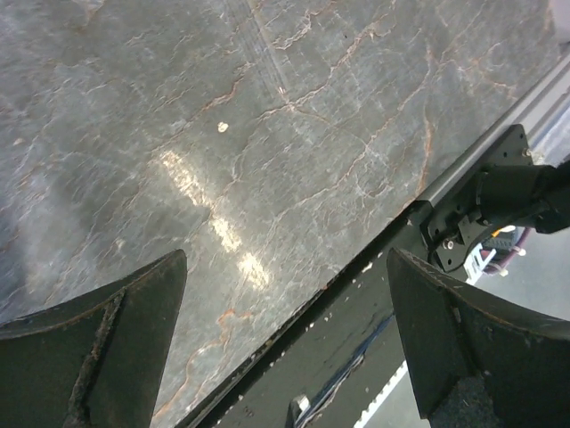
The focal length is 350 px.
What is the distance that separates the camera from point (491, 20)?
0.375 meters

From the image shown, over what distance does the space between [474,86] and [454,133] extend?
60mm

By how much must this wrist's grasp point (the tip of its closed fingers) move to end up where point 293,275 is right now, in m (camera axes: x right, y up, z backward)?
(0.004, -0.028, -0.125)

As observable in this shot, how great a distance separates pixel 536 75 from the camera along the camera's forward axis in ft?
1.417

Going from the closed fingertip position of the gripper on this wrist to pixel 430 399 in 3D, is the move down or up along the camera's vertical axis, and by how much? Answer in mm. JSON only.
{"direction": "down", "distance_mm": 37}

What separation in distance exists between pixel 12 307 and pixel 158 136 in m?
0.122

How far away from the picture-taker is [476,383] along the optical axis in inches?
3.08

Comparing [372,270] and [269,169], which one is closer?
[269,169]

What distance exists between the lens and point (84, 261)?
0.200 m

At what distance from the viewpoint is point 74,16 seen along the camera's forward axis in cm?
18.7

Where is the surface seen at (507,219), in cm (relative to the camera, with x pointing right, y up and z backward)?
(21.6, -0.5, -34.5)

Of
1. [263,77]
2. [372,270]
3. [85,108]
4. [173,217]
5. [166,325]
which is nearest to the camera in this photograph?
[166,325]

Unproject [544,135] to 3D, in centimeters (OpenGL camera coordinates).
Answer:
(33.4, 10.4, -45.4)

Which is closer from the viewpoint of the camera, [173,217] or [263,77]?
[173,217]

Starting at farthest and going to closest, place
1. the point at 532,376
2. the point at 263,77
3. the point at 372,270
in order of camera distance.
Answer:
the point at 372,270 → the point at 263,77 → the point at 532,376

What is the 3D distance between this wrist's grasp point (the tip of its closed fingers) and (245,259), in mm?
108

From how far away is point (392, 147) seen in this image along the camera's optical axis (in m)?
0.316

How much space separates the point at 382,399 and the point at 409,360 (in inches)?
9.89

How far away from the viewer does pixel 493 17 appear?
37.6cm

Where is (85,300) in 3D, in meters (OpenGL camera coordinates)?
(-0.055, -0.023, -0.093)

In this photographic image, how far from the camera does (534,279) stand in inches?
18.57

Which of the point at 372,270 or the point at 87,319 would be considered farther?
the point at 372,270

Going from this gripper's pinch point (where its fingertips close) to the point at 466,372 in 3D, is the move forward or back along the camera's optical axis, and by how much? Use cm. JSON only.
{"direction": "back", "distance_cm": 6.6}

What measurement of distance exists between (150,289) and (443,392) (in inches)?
3.63

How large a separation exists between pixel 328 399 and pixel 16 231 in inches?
10.21

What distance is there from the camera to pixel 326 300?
11.63 inches

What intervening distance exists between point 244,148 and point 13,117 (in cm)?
12.9
